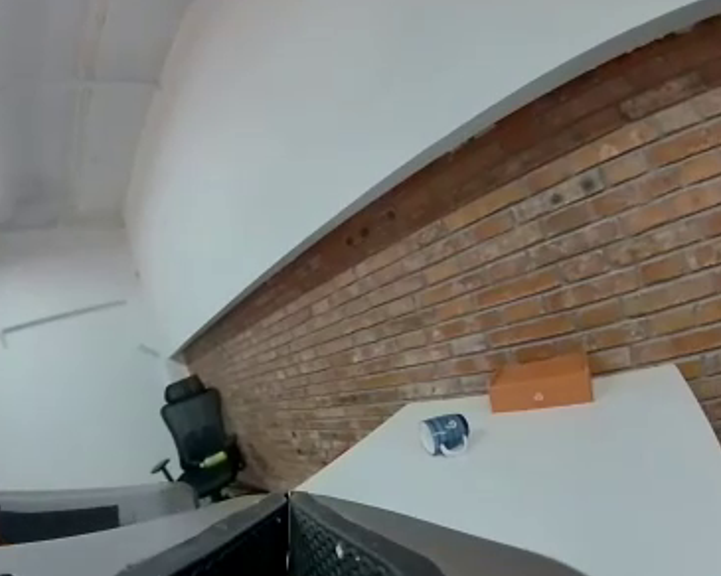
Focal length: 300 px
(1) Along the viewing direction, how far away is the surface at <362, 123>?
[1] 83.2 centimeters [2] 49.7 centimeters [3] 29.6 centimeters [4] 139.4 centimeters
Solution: [1]
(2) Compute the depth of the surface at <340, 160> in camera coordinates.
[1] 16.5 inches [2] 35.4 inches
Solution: [2]
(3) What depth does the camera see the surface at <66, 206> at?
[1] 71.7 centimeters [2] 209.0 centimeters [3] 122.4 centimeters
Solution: [2]
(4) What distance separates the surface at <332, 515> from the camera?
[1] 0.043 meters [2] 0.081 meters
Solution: [2]
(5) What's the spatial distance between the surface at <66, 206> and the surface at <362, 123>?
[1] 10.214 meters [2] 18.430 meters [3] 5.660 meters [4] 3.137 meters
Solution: [4]
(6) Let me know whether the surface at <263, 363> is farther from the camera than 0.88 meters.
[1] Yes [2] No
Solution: [1]
